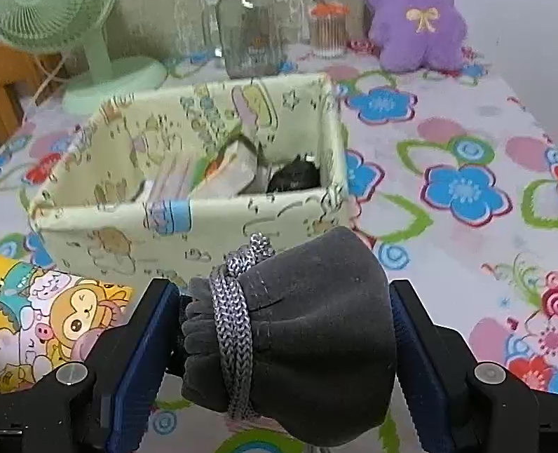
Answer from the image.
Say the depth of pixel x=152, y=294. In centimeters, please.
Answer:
From the viewpoint of this photo, pixel x=152, y=294 is 10.7cm away.
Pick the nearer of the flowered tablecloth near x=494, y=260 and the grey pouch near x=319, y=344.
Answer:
Between the grey pouch near x=319, y=344 and the flowered tablecloth near x=494, y=260, the nearer to the camera turns out to be the grey pouch.
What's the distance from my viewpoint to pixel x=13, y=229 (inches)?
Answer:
Pixel x=13, y=229 sits 15.3in from the camera.
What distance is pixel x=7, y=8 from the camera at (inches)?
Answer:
From where the picture was taken, pixel x=7, y=8 is about 16.1in away.
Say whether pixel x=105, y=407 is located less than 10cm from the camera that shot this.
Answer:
yes
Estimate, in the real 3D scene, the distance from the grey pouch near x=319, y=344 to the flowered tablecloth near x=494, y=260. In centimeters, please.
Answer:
Between the grey pouch near x=319, y=344 and the flowered tablecloth near x=494, y=260, the distance is 24.3cm.
